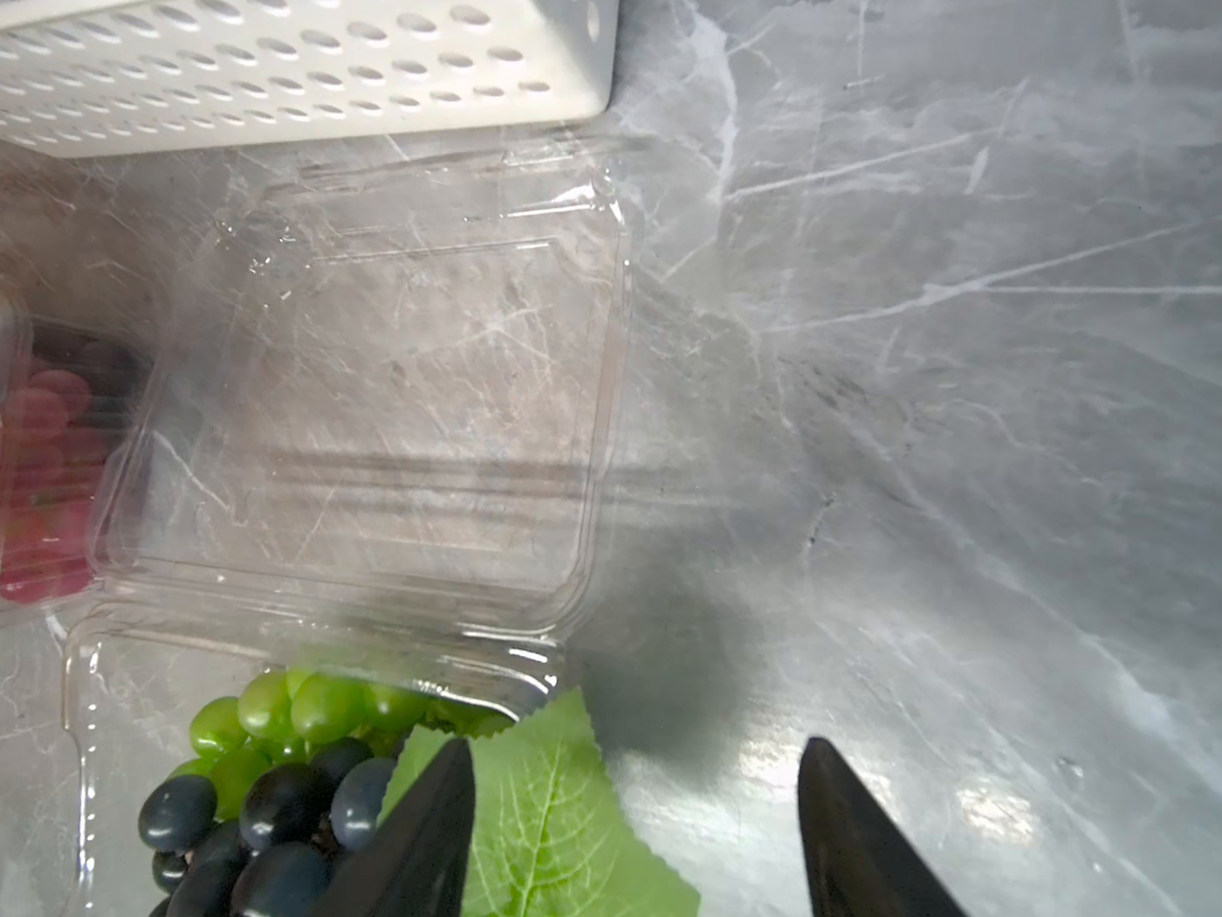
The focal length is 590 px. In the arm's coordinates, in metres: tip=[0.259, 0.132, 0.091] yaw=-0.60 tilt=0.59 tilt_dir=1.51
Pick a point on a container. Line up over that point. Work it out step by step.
Container: at (348, 512)
Where the gripper would land: (730, 630)
Gap right in the image ~ -0.141 m
Gap up in the image ~ 0.027 m
Image right, in the arm's axes = (cos(yaw), sin(yaw)) = (cos(-0.60), sin(-0.60)) = (0.825, -0.565)
Image up, in the arm's axes = (-sin(yaw), cos(yaw)) = (0.565, 0.825)
Move = gap right * image right + gap up * image up = -0.141 * (0.825, -0.565) + 0.027 * (0.565, 0.825) = (-0.101, 0.102) m
New position = tip + move = (0.259, 0.132) + (-0.101, 0.102) = (0.158, 0.234) m
Length of the move = sqrt((-0.101)**2 + 0.102**2) = 0.144 m
Lined up to begin with (within 0.02 m)? 0.144 >= 0.02, so no
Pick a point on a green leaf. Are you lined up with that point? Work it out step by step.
Green leaf: at (575, 901)
Where the gripper would land: (730, 630)
Gap right in the image ~ -0.019 m
Gap up in the image ~ -0.036 m
Image right, in the arm's axes = (cos(yaw), sin(yaw)) = (cos(-0.60), sin(-0.60)) = (0.825, -0.565)
Image up, in the arm's axes = (-sin(yaw), cos(yaw)) = (0.565, 0.825)
Move = gap right * image right + gap up * image up = -0.019 * (0.825, -0.565) + (-0.036) * (0.565, 0.825) = (-0.036, -0.019) m
New position = tip + move = (0.259, 0.132) + (-0.036, -0.019) = (0.223, 0.113) m
Length of the move = sqrt((-0.036)**2 + (-0.019)**2) = 0.041 m
Lined up (within 0.02 m)? 0.041 >= 0.02, so no
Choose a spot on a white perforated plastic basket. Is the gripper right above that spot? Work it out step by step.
White perforated plastic basket: at (74, 39)
Where the gripper would land: (730, 630)
Gap right in the image ~ -0.170 m
Gap up in the image ~ 0.155 m
Image right, in the arm's axes = (cos(yaw), sin(yaw)) = (cos(-0.60), sin(-0.60)) = (0.825, -0.565)
Image up, in the arm's axes = (-sin(yaw), cos(yaw)) = (0.565, 0.825)
Move = gap right * image right + gap up * image up = -0.170 * (0.825, -0.565) + 0.155 * (0.565, 0.825) = (-0.053, 0.224) m
New position = tip + move = (0.259, 0.132) + (-0.053, 0.224) = (0.206, 0.356) m
Length of the move = sqrt((-0.053)**2 + 0.224**2) = 0.230 m
Lined up (within 0.02 m)? 0.230 >= 0.02, so no
